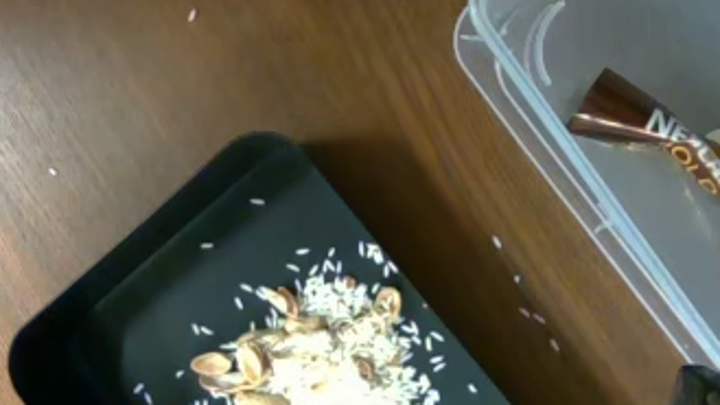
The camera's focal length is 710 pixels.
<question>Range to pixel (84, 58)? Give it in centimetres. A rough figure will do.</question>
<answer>~36 centimetres.</answer>
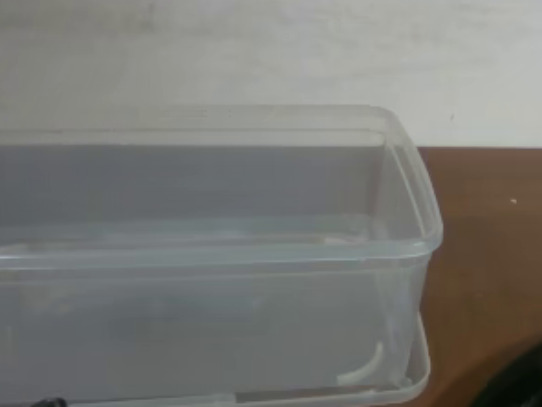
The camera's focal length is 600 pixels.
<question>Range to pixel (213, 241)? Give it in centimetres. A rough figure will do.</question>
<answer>~47 centimetres.</answer>
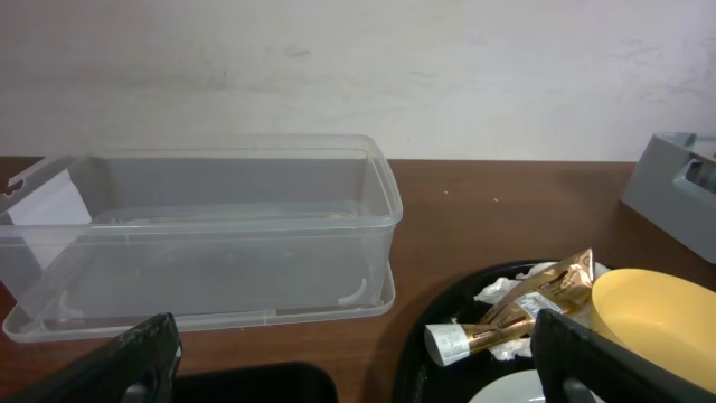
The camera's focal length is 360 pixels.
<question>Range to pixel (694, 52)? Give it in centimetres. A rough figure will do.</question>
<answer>~59 centimetres.</answer>
